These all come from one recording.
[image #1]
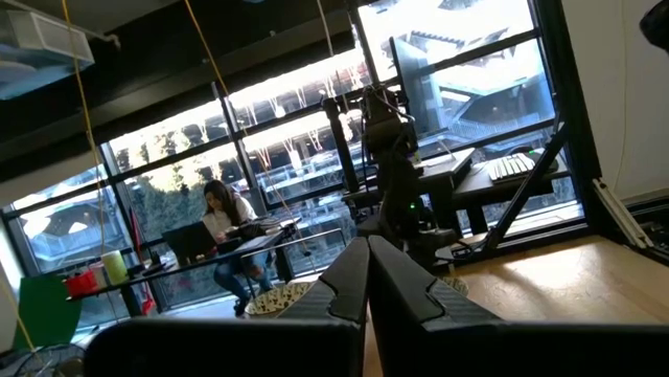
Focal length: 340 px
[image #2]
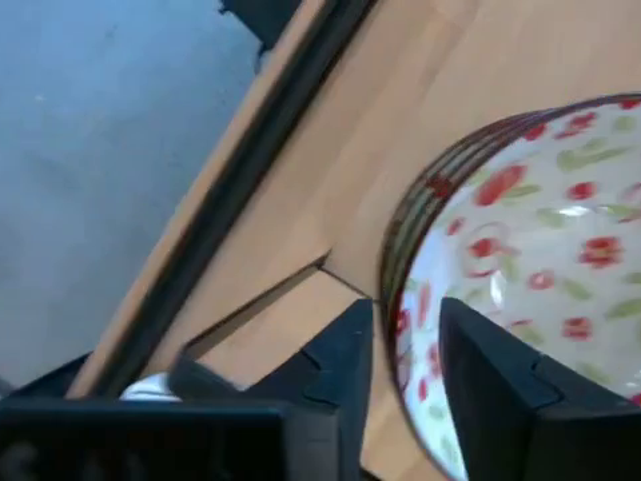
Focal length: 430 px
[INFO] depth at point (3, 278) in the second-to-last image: 3.6 metres.
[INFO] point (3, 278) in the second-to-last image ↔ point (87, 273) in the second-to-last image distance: 2.3 metres.
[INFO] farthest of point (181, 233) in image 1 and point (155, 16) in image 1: Point (155, 16) in image 1.
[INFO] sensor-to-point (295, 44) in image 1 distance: 3.2 metres.
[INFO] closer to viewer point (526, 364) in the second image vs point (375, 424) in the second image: Point (526, 364) in the second image.
